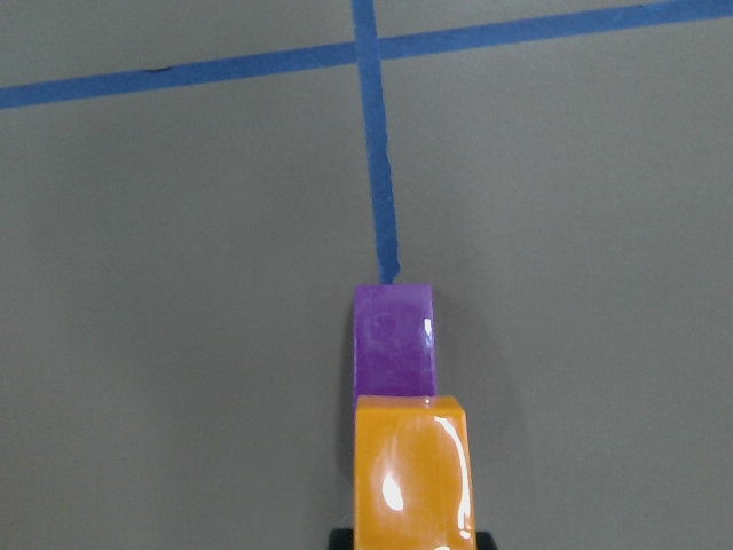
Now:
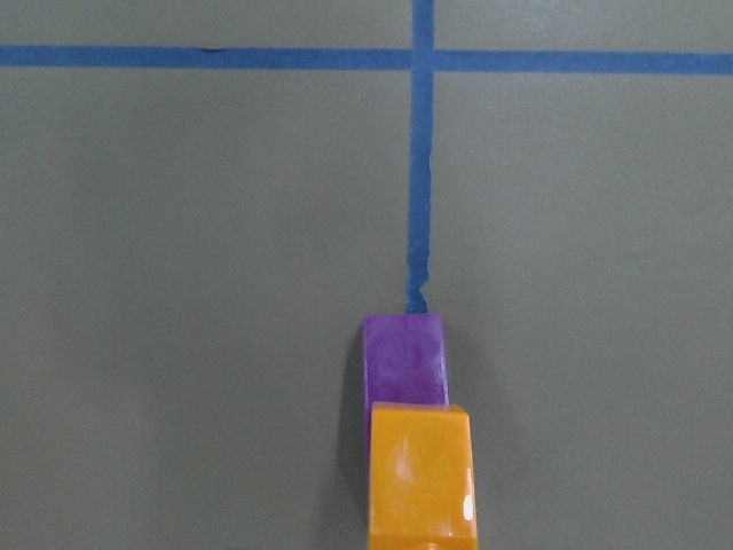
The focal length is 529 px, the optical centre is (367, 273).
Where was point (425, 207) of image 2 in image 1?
[389, 199]
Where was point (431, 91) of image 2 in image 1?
[380, 80]
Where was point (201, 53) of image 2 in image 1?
[147, 74]
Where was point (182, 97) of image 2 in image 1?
[135, 122]
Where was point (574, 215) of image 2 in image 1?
[538, 187]
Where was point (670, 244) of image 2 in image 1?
[639, 203]
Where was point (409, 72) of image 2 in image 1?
[355, 65]
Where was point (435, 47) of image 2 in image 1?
[379, 35]
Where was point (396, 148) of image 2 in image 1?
[353, 143]
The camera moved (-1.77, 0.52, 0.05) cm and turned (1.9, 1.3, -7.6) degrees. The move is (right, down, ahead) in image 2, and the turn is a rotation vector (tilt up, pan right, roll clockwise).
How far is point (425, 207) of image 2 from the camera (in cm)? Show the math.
Same point in image 1: (389, 199)
Lens distortion: small
With the camera's turn undone = (389, 199) rotated by (-1.9, -1.3, 7.6) degrees = (385, 220)
Disparity in x = 385 - 425 = -40 px
Pixels from centre = 385 - 367 = 18 px
Depth = (focal length * move right - pixels from centre * move ahead) / disparity = (529 * (-1.77) - 18 * 0.05) / (-40) = (-936.33 - 0.9) / (-40) = -937.23 / (-40) = 23.4 cm
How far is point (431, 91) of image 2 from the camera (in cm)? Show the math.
Same point in image 1: (380, 80)
Lens distortion: small
With the camera's turn undone = (380, 80) rotated by (-1.9, -1.3, 7.6) degrees = (392, 102)
Disparity in x = 392 - 431 = -39 px
Pixels from centre = 392 - 367 = 25 px
Depth = (focal length * move right - pixels from centre * move ahead) / disparity = (529 * (-1.77) - 25 * 0.05) / (-39) = (-936.33 - 1.25) / (-39) = -937.58 / (-39) = 24.0 cm
